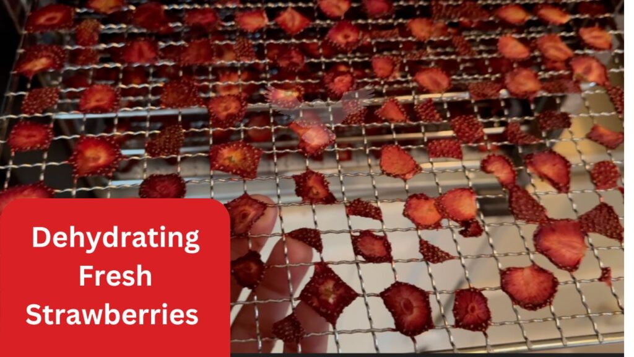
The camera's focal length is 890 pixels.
Let's figure out how wide the red strawberry slice at (x=327, y=294) is. (Unit: cm) Answer: 2.4
Width across the pale strawberry slice at (x=408, y=308), please. (Unit: cm) Answer: 2.5
distance from the red strawberry slice at (x=327, y=294) to the pale strawberry slice at (x=408, y=308) (cm)? Answer: 3.6
